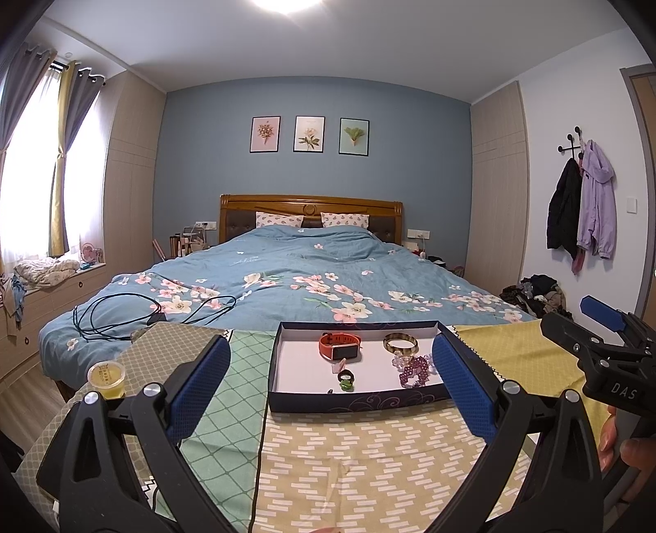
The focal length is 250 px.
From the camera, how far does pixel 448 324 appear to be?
69.1cm

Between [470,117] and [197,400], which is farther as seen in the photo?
[470,117]

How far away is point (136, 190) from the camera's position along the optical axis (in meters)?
2.005

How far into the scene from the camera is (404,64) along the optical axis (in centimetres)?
178.8

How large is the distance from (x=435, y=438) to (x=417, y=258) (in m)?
1.601

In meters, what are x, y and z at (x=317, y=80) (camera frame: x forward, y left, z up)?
(2.192, 0.143, 1.979)

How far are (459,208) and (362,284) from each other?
2083 millimetres

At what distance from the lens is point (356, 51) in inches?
65.54

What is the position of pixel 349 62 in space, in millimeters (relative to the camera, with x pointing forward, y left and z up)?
(1871, -177, 1963)

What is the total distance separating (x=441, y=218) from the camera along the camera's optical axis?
2.553 metres

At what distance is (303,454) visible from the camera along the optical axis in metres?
0.192

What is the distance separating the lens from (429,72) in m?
1.842

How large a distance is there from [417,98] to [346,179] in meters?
1.315

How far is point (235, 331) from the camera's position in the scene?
42.7 cm

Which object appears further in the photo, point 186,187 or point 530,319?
point 186,187

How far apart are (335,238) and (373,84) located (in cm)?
180.2

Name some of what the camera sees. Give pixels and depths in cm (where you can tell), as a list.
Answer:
- brown bangle (399, 342)
- purple bead bracelet (414, 372)
- orange smartwatch (340, 347): 36.5 cm
- black cable (122, 313)
- dark blue tray (356, 401): 25.5 cm

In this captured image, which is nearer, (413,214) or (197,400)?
(197,400)
